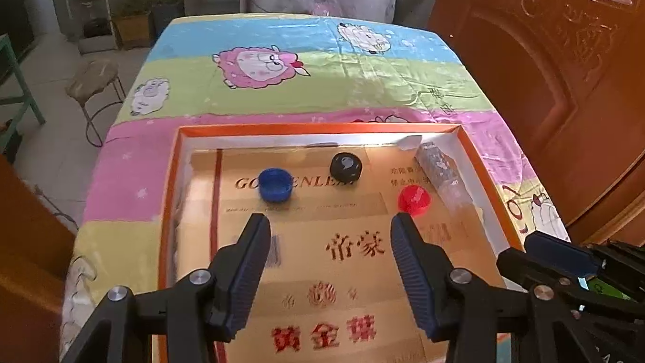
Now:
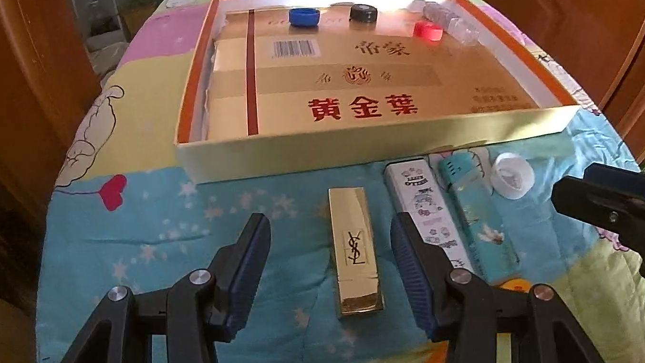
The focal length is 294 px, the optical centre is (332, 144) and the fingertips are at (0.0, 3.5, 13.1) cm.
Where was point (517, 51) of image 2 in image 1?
[502, 220]
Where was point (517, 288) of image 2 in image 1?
out of view
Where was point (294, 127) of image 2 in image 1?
[257, 358]
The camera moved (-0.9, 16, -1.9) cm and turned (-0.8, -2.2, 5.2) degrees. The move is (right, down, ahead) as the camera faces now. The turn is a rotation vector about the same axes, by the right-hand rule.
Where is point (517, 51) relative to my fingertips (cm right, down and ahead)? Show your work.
In image 1: (502, 220)
Lens distortion: too large to triangulate
Depth by eye ≈ 25.0 cm
Right of the camera ≈ 19.2 cm
Down from the camera ≈ -9.6 cm
From the fingertips = (right, down, depth) - fingertips = (19.2, -9.6, 25.0) - (0.0, 3.5, 13.1) = (19.2, -13.1, 11.9) cm
Between the fingers? no
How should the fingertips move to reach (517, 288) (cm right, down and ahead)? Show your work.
In image 1: out of view, so can't triangulate
Depth by eye ≈ 11.1 cm
Right of the camera ≈ 9.2 cm
Down from the camera ≈ 7.1 cm
From the fingertips = (right, down, depth) - fingertips = (9.2, 7.1, 11.1) - (0.0, 3.5, 13.1) = (9.2, 3.6, -2.0) cm
Between the fingers? no
